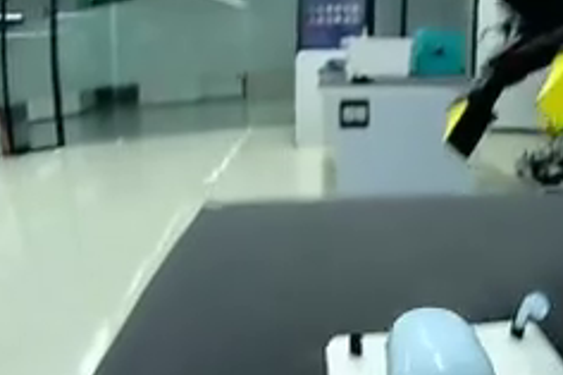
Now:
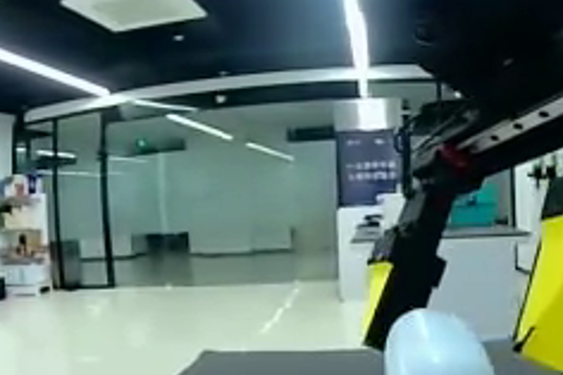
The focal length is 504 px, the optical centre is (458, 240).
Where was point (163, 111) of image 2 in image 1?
out of view
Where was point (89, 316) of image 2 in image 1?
[39, 179]
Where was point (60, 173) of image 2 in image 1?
[8, 36]
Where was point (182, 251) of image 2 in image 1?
[131, 103]
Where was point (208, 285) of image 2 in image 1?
[158, 136]
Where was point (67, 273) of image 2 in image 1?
[16, 137]
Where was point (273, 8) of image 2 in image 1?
out of view
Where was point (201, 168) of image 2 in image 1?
[153, 16]
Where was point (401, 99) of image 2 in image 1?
out of view
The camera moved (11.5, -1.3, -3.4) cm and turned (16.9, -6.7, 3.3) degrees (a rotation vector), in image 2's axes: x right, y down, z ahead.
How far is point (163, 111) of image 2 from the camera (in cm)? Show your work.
Same point in image 1: out of view, so can't triangulate
Depth by eye ≈ 483.7 cm
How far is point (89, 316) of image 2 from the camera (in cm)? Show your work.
Same point in image 1: (39, 179)
Lens distortion: too large to triangulate
Depth by eye ≈ 347.5 cm
